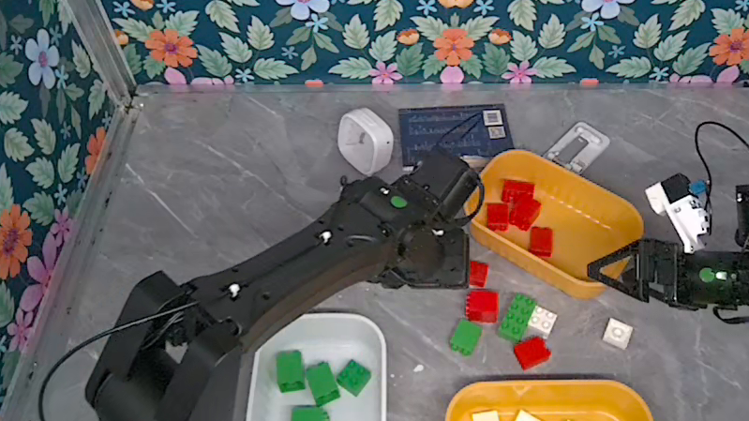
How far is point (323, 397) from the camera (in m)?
0.860
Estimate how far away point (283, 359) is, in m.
0.895
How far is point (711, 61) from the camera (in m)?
1.222
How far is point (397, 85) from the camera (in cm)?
125.6
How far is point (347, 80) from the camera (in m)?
1.246
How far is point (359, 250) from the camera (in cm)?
57.7
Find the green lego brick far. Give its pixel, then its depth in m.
(354, 376), 0.878 m
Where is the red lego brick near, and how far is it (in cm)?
(531, 353), 91.1 cm
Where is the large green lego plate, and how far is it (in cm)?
(522, 308), 94.2 cm
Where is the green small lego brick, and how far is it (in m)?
(465, 337), 0.928 m
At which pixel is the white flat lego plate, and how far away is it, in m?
(618, 334), 0.926 m
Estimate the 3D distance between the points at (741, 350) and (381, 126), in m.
0.592
